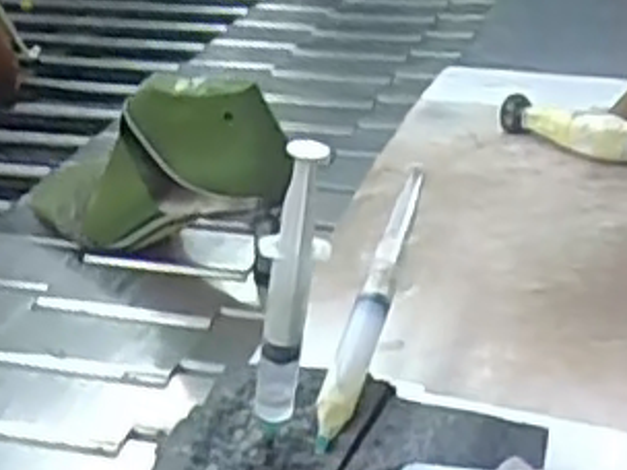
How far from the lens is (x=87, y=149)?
1.03 m

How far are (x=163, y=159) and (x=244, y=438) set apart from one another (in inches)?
12.21

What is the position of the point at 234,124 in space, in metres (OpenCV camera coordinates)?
(-0.051, -0.071, 0.766)

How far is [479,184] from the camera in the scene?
0.80 meters

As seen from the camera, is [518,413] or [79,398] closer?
[518,413]

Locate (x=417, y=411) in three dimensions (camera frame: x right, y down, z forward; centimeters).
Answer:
(4.7, 7.9, 52.6)

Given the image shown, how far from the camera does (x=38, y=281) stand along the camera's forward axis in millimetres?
838

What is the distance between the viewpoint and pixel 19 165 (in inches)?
40.77

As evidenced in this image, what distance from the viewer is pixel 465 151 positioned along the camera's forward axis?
0.85 metres

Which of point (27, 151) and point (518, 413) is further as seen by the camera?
point (27, 151)

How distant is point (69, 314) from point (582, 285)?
0.34 meters

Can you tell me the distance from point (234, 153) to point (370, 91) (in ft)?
1.33

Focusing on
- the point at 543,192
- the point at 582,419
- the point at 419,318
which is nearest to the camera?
the point at 582,419

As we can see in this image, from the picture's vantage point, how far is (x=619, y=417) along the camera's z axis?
565 mm

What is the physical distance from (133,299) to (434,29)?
1.858 feet

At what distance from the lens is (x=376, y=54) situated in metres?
1.21

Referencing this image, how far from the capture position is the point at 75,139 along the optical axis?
41.78 inches

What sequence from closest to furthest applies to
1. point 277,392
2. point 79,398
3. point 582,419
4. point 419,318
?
point 277,392 → point 582,419 → point 419,318 → point 79,398

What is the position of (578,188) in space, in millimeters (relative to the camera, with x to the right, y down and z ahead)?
(181, -32, 788)

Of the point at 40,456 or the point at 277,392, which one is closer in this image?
the point at 277,392

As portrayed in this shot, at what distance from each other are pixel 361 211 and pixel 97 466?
25.6 centimetres

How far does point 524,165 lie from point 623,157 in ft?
0.23

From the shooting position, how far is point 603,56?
107.4 cm
